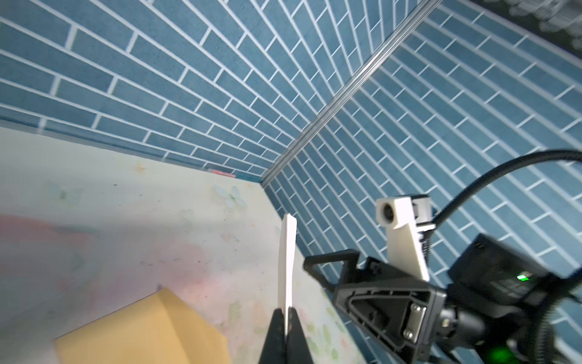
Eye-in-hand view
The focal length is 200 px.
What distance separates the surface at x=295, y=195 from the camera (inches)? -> 32.8 in
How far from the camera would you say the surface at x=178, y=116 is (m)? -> 0.480 m
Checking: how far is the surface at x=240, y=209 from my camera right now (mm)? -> 623 mm
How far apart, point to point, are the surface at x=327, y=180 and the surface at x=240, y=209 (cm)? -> 34.2 cm
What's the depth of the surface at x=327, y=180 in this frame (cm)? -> 76.5 cm
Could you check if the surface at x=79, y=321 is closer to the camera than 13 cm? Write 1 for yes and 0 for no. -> 0
